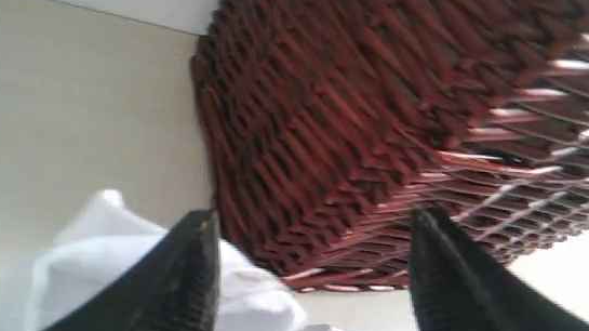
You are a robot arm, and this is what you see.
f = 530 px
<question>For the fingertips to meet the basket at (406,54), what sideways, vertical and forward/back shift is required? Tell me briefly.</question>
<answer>Roughly 4.1 cm right, 1.0 cm up and 12.8 cm forward.</answer>
